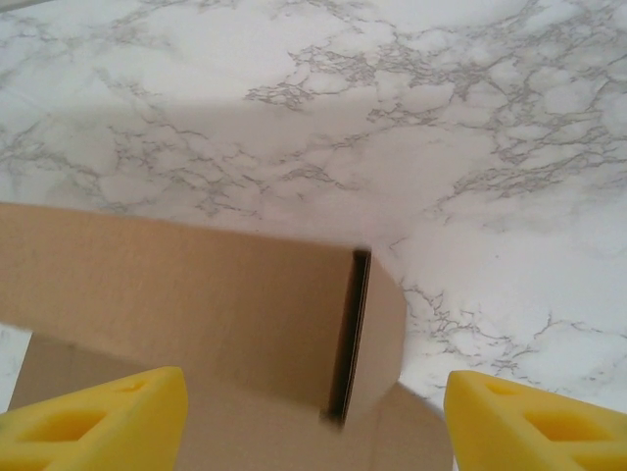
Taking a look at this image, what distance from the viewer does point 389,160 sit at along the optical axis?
0.292m

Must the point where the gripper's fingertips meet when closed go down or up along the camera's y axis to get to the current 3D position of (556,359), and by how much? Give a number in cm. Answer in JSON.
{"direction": "down", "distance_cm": 3.7}

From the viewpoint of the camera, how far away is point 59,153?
0.404 metres

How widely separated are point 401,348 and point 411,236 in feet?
0.255

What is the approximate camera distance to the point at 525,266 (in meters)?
0.247

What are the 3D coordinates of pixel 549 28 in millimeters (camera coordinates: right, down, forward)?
(172, -153, 279)

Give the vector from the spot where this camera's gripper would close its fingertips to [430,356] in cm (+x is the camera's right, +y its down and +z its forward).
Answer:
(7.6, 4.1, 15.8)

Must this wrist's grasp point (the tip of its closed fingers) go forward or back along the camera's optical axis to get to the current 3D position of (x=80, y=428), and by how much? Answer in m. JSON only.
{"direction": "back", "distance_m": 0.021}

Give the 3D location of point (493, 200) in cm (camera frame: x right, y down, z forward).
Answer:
(12.3, -2.6, 26.3)

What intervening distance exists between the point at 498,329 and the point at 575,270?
0.060 metres

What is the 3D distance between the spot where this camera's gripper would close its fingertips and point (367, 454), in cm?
18.9

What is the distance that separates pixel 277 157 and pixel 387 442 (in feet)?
0.740

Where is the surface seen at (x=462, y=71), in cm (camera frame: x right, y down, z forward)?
(11.4, -12.7, 29.1)

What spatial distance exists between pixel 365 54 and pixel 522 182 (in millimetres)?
163

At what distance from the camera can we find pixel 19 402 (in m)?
0.339

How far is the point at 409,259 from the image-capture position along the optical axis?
0.887ft

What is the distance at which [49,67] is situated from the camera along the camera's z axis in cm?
44.4

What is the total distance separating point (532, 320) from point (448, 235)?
0.074m

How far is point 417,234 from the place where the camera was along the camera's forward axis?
273 mm

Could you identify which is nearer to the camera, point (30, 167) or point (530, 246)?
point (530, 246)

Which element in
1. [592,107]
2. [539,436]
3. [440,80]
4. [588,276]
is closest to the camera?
[539,436]

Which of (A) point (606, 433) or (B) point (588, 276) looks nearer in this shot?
(A) point (606, 433)

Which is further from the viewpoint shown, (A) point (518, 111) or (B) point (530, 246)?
(A) point (518, 111)

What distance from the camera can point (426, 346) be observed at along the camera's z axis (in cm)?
25.4

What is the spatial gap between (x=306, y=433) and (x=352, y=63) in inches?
11.35

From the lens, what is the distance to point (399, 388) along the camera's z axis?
0.823 feet

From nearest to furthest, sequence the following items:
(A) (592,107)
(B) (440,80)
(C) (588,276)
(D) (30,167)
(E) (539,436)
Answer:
(E) (539,436) → (C) (588,276) → (A) (592,107) → (B) (440,80) → (D) (30,167)
